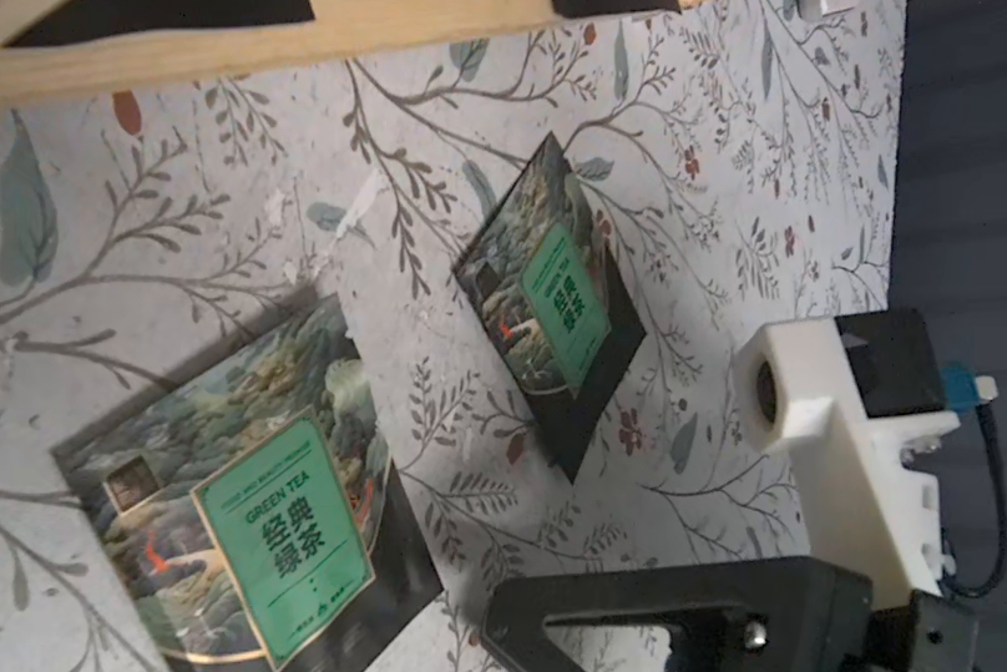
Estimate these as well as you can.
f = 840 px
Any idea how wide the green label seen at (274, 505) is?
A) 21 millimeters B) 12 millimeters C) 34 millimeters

C

